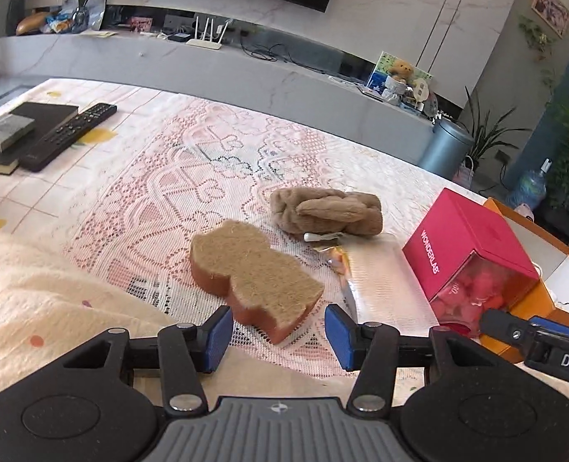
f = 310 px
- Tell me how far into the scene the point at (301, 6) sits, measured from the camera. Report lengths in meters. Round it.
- 1.50 meters
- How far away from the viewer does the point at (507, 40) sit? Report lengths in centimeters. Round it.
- 146 centimeters
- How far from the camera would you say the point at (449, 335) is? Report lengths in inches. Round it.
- 3 inches
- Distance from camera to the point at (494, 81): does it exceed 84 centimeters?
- Yes
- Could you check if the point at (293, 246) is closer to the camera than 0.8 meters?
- Yes
